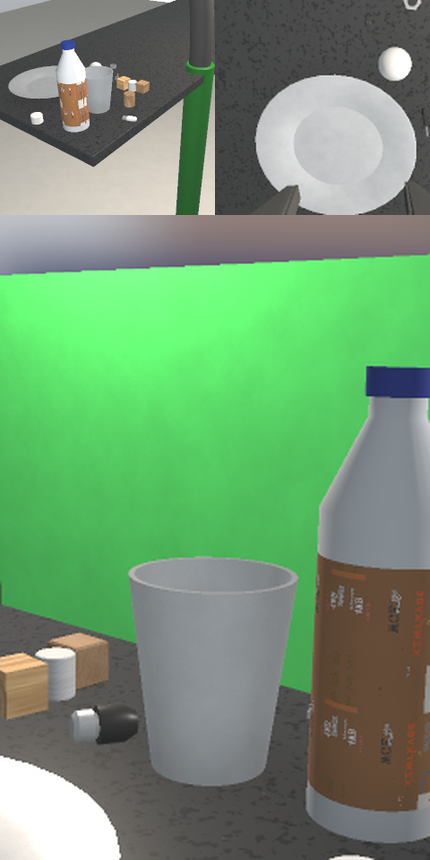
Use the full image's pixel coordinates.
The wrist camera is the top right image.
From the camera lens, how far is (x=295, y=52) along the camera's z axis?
15.80 inches

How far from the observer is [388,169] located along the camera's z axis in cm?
42.7

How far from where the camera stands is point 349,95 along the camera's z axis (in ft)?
1.295

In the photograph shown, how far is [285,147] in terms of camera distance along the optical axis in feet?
1.473

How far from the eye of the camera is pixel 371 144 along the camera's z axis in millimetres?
423
